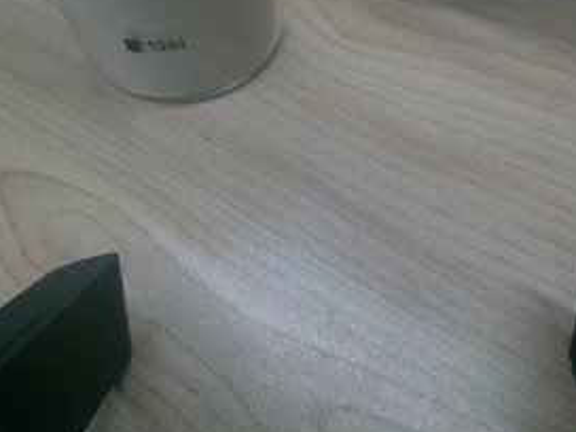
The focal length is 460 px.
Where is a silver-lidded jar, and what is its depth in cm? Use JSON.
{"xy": [178, 39], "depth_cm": 11.5}
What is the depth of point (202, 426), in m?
0.094
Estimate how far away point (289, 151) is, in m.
0.126
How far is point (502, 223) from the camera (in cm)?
11.5
